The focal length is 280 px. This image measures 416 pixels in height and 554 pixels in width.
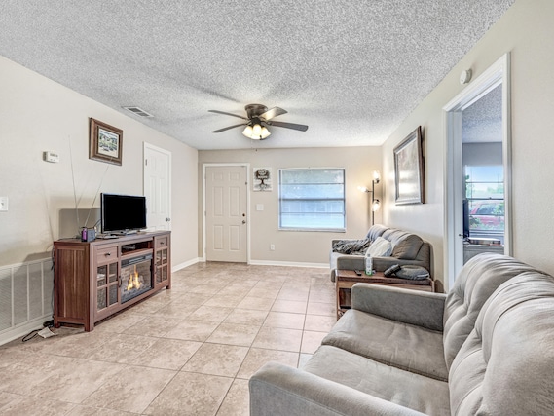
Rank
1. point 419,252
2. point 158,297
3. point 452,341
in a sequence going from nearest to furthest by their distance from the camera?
1. point 452,341
2. point 419,252
3. point 158,297

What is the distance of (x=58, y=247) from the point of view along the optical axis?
2.63 m

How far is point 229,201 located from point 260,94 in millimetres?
3104

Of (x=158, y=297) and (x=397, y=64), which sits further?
(x=158, y=297)

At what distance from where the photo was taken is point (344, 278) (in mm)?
2819

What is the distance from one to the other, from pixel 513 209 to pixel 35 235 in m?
3.83

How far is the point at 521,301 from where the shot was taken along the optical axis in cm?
94

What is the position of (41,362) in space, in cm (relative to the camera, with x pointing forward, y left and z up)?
(206, 176, -116)

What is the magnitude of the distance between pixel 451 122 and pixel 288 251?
3.74 m

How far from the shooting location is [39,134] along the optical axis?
8.74 feet

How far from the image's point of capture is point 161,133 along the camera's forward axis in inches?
180

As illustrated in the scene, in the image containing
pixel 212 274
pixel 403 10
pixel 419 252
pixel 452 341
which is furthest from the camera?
pixel 212 274

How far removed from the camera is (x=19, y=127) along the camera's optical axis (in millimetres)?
2491

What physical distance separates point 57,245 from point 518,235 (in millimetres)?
3639

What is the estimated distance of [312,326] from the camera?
8.96ft

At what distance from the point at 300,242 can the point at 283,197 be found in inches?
38.0

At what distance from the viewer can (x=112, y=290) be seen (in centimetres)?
290

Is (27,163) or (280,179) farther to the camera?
(280,179)

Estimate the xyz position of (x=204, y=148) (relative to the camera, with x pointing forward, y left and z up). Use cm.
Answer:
(571, 148, 122)

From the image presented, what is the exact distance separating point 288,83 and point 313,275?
3.20 m

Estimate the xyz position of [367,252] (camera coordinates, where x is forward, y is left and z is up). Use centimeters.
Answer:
(352, -114, -57)

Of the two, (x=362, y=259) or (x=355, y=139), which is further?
(x=355, y=139)

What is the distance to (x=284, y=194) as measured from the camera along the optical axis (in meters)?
5.69
